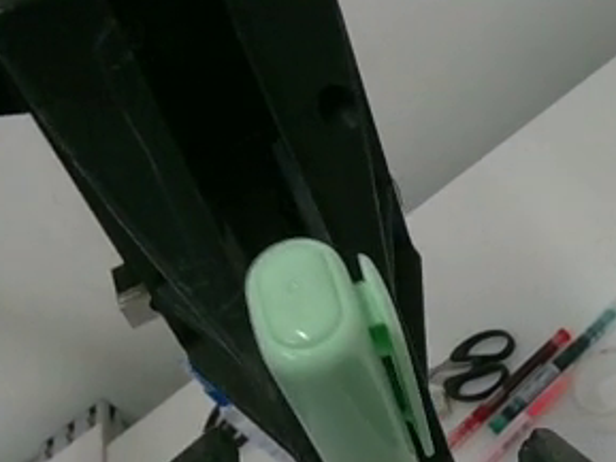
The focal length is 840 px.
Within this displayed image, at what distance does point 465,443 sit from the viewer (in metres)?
0.530

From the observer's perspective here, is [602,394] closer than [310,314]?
No

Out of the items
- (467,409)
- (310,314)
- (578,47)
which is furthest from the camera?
(578,47)

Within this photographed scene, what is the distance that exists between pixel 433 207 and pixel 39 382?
44.1 cm

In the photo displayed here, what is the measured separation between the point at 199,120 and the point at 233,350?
0.048 m

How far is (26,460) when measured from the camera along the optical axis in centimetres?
91.2

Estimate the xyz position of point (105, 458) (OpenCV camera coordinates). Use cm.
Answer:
(-19.0, 21.5, 79.1)

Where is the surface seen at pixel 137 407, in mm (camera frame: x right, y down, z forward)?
(-182, 192, 908)

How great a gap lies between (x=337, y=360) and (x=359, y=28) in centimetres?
70.2

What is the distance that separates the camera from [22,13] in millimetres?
158

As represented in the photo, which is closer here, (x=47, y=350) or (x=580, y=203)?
(x=580, y=203)

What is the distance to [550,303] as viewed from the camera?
57.4cm

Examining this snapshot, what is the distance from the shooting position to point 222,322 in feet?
0.547

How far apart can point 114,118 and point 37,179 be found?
645 mm

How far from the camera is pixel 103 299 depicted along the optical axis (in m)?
0.843

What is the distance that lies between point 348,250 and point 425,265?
0.532 metres

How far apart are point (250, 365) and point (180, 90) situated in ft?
0.187

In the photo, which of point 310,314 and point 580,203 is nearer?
point 310,314

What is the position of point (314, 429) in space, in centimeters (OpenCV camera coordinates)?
(0.1, 2.8, 11.5)

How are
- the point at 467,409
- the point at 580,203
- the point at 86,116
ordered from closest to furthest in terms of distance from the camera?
the point at 86,116, the point at 467,409, the point at 580,203

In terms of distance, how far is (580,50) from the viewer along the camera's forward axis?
82.2cm

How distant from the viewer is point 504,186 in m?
0.708

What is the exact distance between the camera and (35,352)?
2.805 feet
